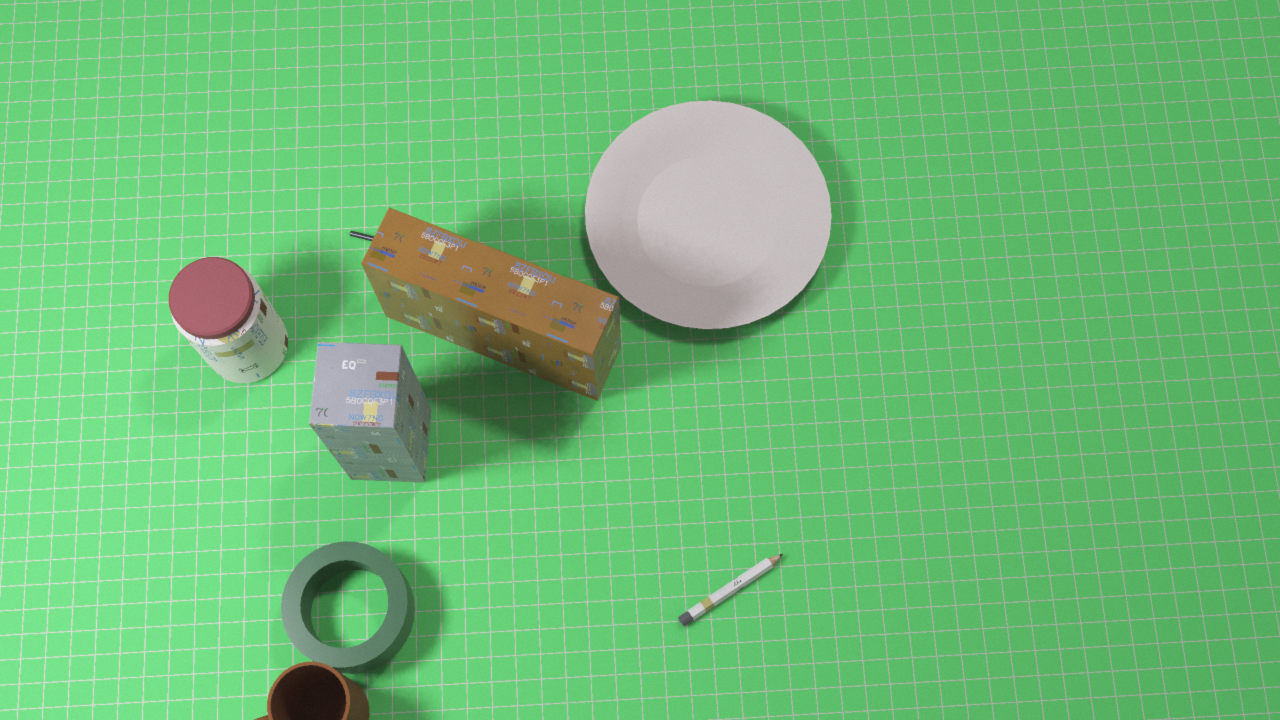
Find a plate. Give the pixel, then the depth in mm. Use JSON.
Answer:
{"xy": [708, 214], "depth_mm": 1544}

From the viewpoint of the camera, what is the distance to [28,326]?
4.972ft

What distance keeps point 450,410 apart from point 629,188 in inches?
10.83

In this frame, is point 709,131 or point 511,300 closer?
point 511,300

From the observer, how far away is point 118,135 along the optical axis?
157.4 cm

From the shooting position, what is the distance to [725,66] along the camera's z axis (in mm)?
1596

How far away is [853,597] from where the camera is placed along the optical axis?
143.8 centimetres

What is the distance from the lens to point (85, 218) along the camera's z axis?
1548 millimetres

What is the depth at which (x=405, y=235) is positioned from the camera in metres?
1.389

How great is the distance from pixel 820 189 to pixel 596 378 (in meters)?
0.295

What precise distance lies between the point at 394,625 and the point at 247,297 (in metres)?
0.308

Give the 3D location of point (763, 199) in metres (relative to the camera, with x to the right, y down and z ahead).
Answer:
(0.119, -0.155, 1.549)

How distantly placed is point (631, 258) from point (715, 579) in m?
0.314

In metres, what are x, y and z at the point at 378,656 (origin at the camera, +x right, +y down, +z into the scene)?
(-0.225, 0.255, 1.380)

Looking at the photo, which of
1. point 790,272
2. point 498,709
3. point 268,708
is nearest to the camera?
point 268,708

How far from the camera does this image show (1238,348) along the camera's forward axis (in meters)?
1.508

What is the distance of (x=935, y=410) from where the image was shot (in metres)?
1.490
